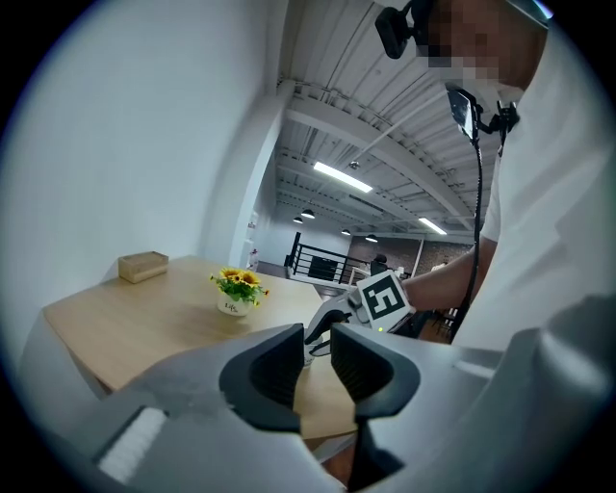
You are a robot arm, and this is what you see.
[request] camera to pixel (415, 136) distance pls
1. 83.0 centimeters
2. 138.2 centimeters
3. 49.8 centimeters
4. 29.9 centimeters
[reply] 2.
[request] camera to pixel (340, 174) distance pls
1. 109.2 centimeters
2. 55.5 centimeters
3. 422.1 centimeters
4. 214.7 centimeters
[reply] 4.
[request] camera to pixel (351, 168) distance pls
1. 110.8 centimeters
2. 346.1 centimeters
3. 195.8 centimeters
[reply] 3.
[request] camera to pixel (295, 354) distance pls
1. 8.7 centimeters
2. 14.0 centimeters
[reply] 1.
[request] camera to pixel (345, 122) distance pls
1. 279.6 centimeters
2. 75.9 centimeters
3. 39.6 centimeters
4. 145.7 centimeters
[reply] 4.
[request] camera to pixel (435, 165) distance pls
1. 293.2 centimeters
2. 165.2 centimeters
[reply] 2.
